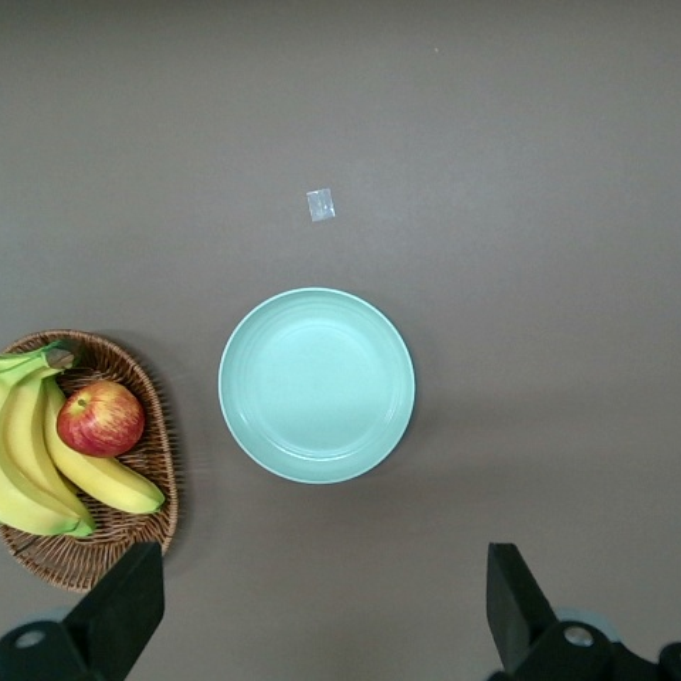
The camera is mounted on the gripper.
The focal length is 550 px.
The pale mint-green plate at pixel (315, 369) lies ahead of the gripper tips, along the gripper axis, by 40 centimetres.
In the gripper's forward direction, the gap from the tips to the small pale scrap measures 41 centimetres.
